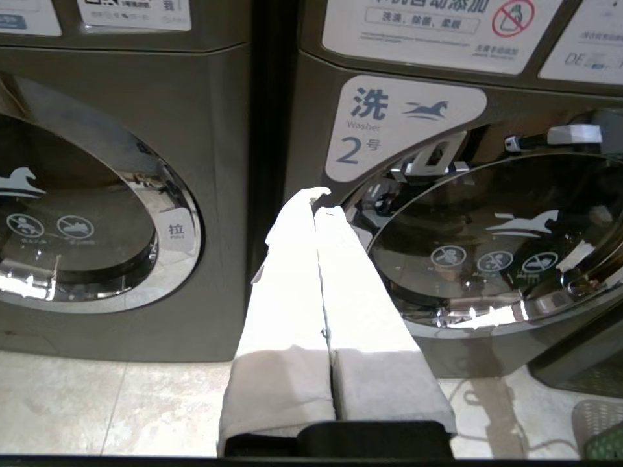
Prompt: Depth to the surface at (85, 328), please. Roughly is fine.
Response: ~925 mm

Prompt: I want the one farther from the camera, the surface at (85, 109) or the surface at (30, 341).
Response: The surface at (30, 341)

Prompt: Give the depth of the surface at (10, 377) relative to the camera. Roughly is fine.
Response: ~1036 mm

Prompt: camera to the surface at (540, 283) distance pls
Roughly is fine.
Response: ~787 mm

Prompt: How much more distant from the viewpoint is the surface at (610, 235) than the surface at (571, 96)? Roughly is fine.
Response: ~227 mm

